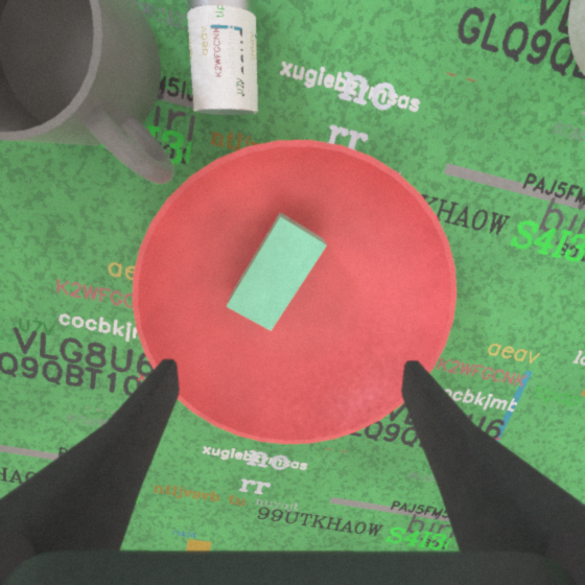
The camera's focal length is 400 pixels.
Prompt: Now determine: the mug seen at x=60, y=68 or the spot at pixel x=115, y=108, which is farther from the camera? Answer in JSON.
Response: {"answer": "mug seen at x=60, y=68"}

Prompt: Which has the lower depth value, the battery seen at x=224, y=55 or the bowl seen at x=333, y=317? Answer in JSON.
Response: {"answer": "battery"}

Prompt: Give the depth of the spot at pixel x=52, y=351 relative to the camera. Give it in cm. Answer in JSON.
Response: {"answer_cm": 26.7}

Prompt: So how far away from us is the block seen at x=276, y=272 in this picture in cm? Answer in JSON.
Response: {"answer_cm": 22.8}

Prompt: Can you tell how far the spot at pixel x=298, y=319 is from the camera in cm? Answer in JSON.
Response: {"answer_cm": 26.2}

